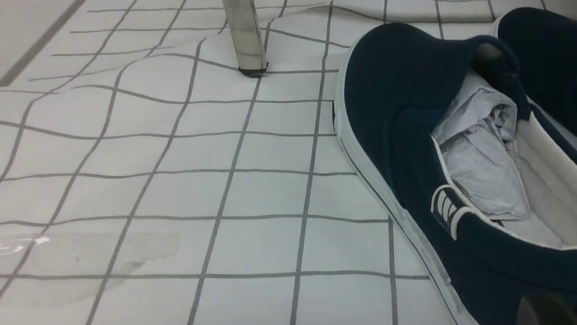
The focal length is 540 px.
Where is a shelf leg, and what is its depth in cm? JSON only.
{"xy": [244, 27], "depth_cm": 37.7}
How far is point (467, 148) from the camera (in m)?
0.278
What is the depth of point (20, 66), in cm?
42.4
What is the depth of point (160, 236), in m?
0.288
